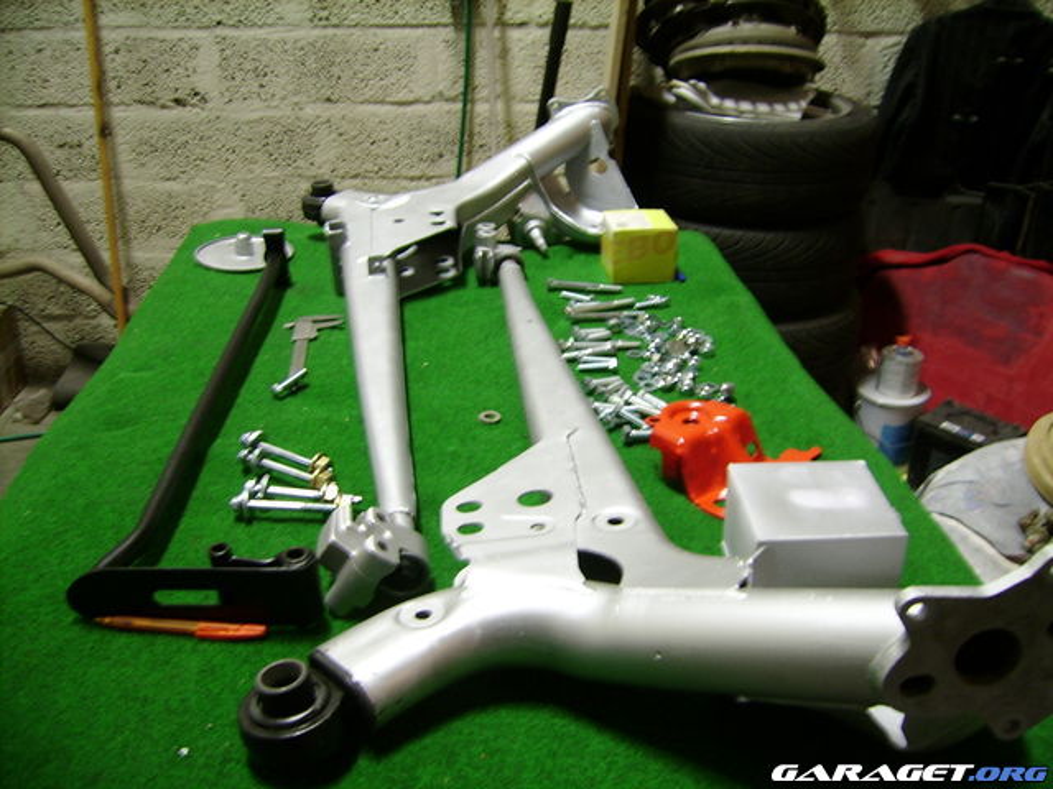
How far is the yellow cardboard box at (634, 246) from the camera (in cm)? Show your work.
Edges: (600, 246), (677, 246)
True size ≈ 12.3 cm
Apparent size = 677 − 600 = 77 px
Focal length ≈ 1070 px
Depth = focal length × true size ÷ apparent size = 1070 × 12.3 ÷ 77 = 170.9 cm
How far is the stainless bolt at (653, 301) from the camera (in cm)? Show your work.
Edges: (634, 303), (669, 299)
True size ≈ 5.1 cm
Apparent size = √((669 − 634)² + (303 − 299)²) = 35 px
Depth = focal length × true size ÷ apparent size = 1070 × 5.1 ÷ 35 = 155.9 cm
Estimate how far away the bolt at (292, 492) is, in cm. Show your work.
Edges: (244, 486), (340, 490)
True size ≈ 9.9 cm
Apparent size = √((340 − 244)² + (490 − 486)²) = 96 px
Depth = focal length × true size ÷ apparent size = 1070 × 9.9 ÷ 96 = 110.3 cm
